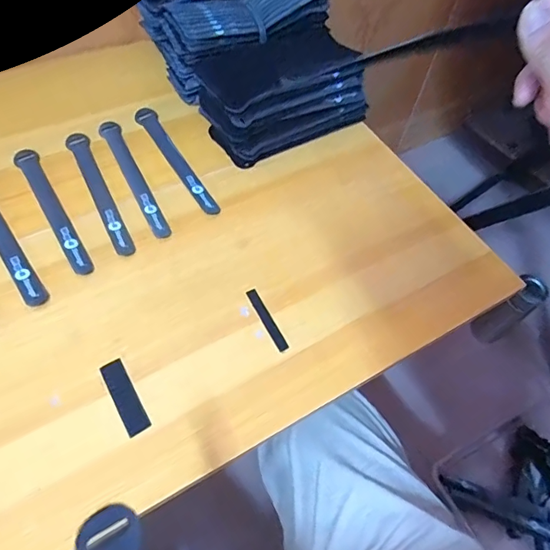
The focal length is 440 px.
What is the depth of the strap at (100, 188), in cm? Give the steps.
Endpoints: (74, 133), (130, 255)
True size ≈ 14.9 cm
Size in pixels = √((130 - 74)² + (255 - 133)²) = 134 px
Distance from the camera = focal length × true size / size in pixels = 440 × 14.9 / 134 = 48.9 cm
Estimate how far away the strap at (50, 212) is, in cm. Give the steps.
Endpoints: (21, 150), (89, 274)
True size ≈ 15.2 cm
Size in pixels = √((89 - 21)² + (274 - 150)²) = 141 px
Distance from the camera = focal length × true size / size in pixels = 440 × 15.2 / 141 = 47.4 cm
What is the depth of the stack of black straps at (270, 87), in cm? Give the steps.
Endpoints: (202, 114), (359, 54)
True size ≈ 20.6 cm
Size in pixels = √((359 - 202)² + (114 - 54)²) = 168 px
Distance from the camera = focal length × true size / size in pixels = 440 × 20.6 / 168 = 54.0 cm
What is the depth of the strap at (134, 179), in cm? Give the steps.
Endpoints: (105, 122), (163, 238)
True size ≈ 14.9 cm
Size in pixels = √((163 - 105)² + (238 - 122)²) = 130 px
Distance from the camera = focal length × true size / size in pixels = 440 × 14.9 / 130 = 50.4 cm
